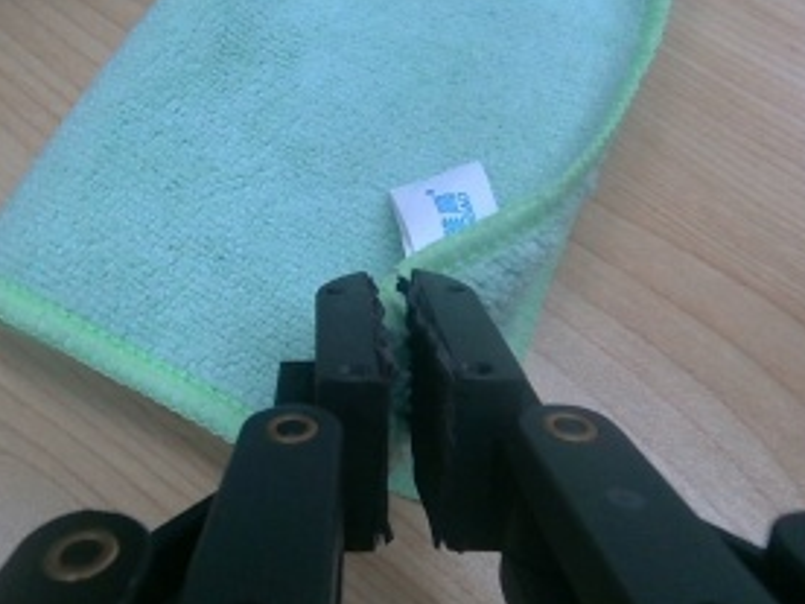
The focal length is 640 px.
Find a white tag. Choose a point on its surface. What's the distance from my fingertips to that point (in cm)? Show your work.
Where the fingertips would meet: at (384, 325), depth ≈ 11.2 cm
White tag: at (444, 202), depth ≈ 13.3 cm
Forward = object depth - fingertip depth = 13.3 - 11.2 = 2.1 cm
Right of the fingertips ≈ 1.4 cm
Down from the fingertips ≈ -2.4 cm
Distance = √(forward² + right² + down²) = √(2.1² + 1.4² + (-2.4)²) = 3.5 cm
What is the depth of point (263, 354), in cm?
11.9
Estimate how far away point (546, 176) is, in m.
0.140
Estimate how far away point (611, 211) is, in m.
0.146
